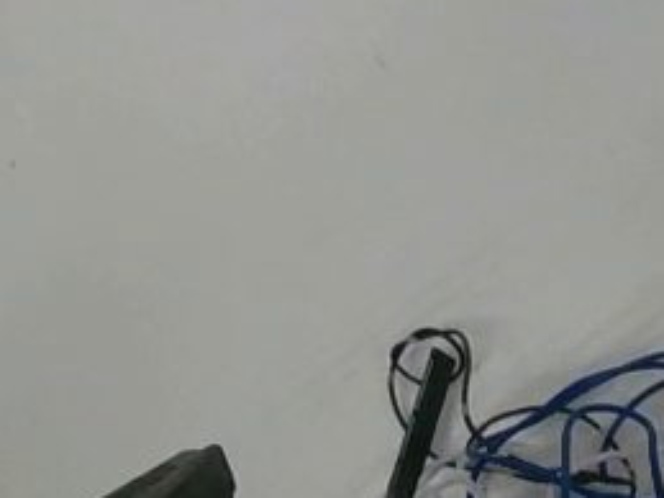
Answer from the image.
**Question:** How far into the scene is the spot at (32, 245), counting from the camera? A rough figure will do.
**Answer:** From the look of it, the spot at (32, 245) is 322 millimeters from the camera.

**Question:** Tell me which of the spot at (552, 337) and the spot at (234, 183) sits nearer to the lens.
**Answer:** Comparing the spot at (552, 337) with the spot at (234, 183), the nearer to the camera is the spot at (552, 337).

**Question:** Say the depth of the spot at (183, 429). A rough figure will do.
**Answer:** Along the camera's viewing axis, the spot at (183, 429) is 295 millimeters out.

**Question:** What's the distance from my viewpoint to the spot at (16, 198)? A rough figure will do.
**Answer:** The spot at (16, 198) is at a depth of 326 millimeters.

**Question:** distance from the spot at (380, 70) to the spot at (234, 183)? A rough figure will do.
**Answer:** A string stretched from the spot at (380, 70) to the spot at (234, 183) would measure 53 millimeters.

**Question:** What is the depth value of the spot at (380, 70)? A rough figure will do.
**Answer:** From the lens, the spot at (380, 70) is about 282 millimeters away.

